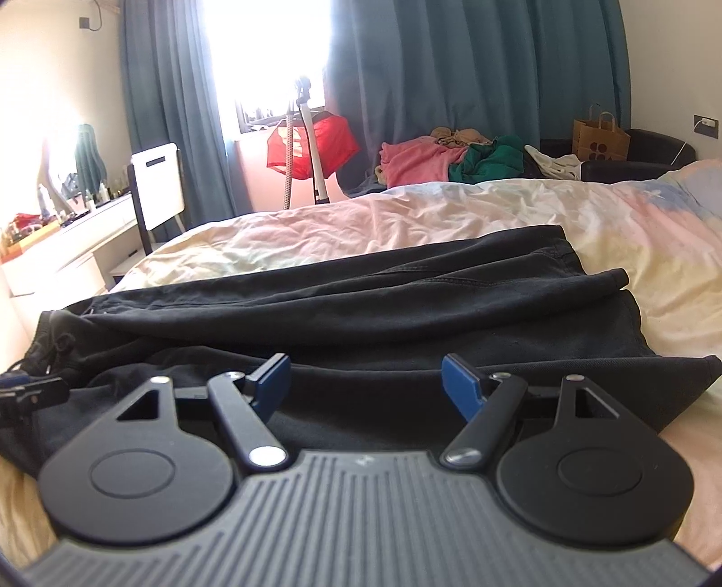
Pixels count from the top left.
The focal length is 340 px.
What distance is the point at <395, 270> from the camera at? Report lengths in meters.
About 0.455 meters.
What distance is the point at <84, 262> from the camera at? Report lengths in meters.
About 1.134 meters.
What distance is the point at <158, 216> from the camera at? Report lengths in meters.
About 1.448 meters.
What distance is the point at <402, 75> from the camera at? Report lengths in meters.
About 1.554 meters.
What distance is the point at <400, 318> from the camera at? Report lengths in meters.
About 0.366 meters.
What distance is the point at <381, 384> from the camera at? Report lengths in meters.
About 0.271 meters.
